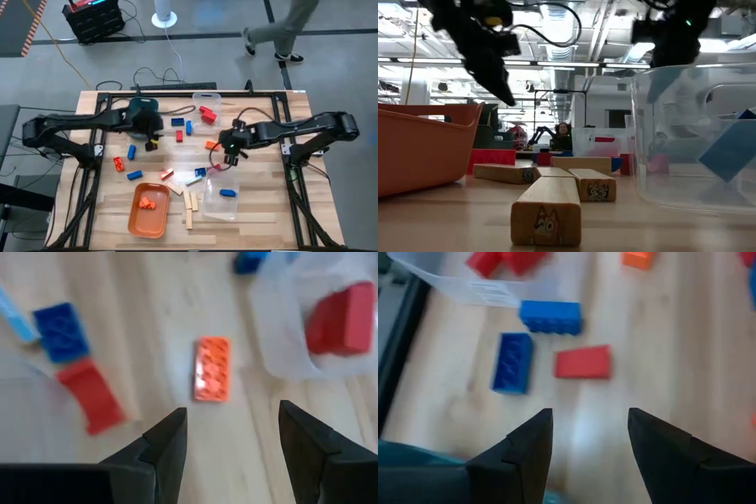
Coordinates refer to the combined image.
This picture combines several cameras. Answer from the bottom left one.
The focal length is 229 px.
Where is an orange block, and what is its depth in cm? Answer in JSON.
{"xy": [212, 378], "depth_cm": 22.3}
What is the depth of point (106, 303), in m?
0.229
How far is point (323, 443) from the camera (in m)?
0.073
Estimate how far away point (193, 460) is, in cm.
22.7
